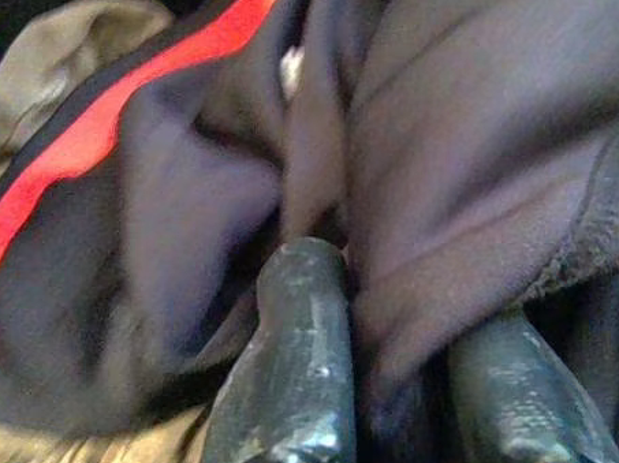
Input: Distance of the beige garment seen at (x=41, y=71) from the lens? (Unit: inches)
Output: 7 inches
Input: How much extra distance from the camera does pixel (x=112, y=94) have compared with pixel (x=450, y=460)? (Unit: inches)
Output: 4 inches
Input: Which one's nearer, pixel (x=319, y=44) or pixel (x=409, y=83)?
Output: pixel (x=409, y=83)
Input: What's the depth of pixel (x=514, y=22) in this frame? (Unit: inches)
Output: 3 inches
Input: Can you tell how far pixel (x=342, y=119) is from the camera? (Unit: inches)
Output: 4 inches
